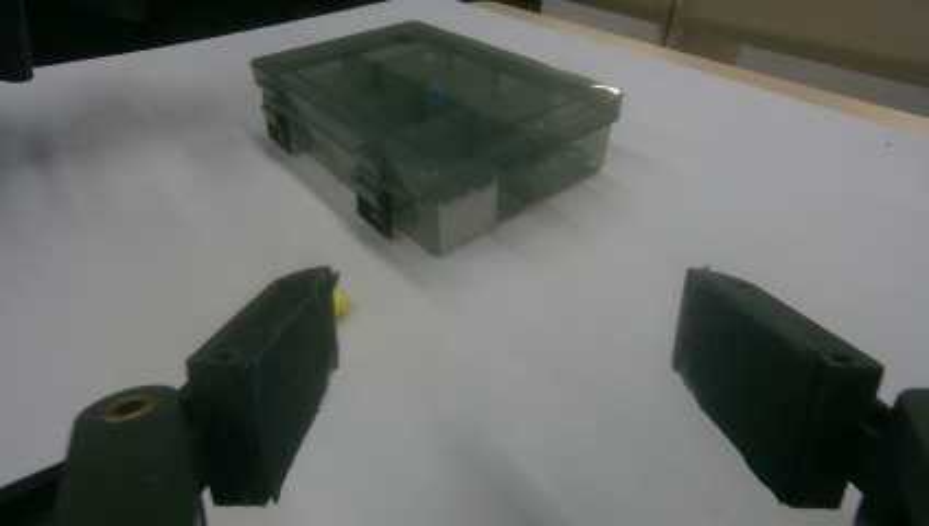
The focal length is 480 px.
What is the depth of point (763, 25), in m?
1.476
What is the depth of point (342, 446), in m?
0.160
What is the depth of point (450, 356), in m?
0.187
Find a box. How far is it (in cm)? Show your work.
Location: (384, 104)
Endpoints: (258, 82), (567, 185)
Size in pixels = sqrt((567 - 258)**2 + (185 - 82)**2) = 326 px
Real size ~ 20.2 cm
Depth = focal length * real size / size in pixels = 480 * 20.2 / 326 = 29.7 cm
